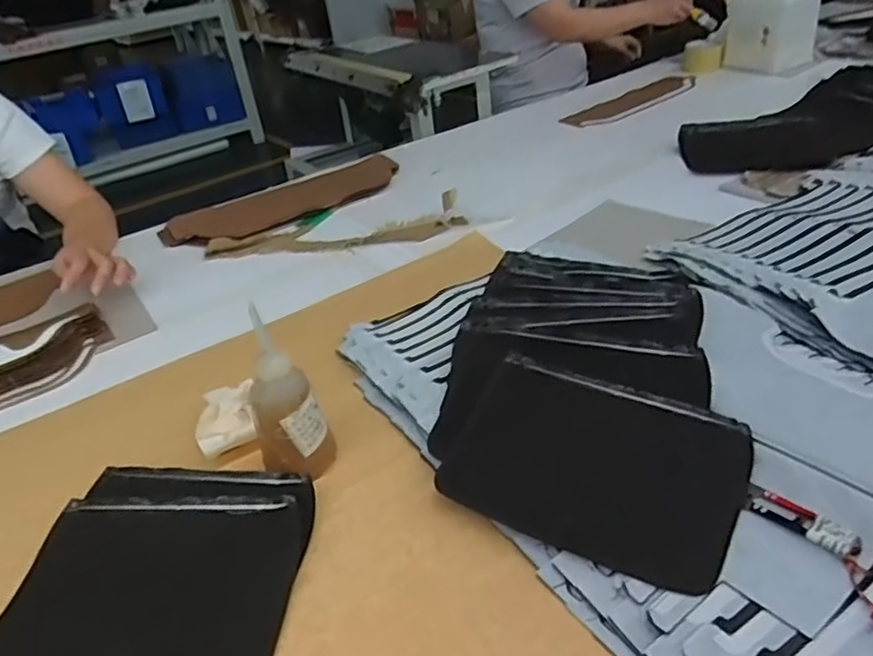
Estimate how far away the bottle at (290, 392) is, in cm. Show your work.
Endpoints: (251, 301), (294, 473)
Physical size ≈ 15.5 cm
Size in pixels = √((294 - 251)² + (473 - 301)²) = 177 px
Focal length ≈ 640 px
Distance = focal length · physical size / size in pixels = 640 · 15.5 / 177 = 56.0 cm
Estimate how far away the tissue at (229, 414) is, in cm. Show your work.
Endpoints: (251, 379), (206, 457)
Physical size ≈ 9.0 cm
Size in pixels = √((251 - 206)² + (457 - 379)²) = 90 px
Distance = focal length · physical size / size in pixels = 640 · 9.0 / 90 = 64.0 cm
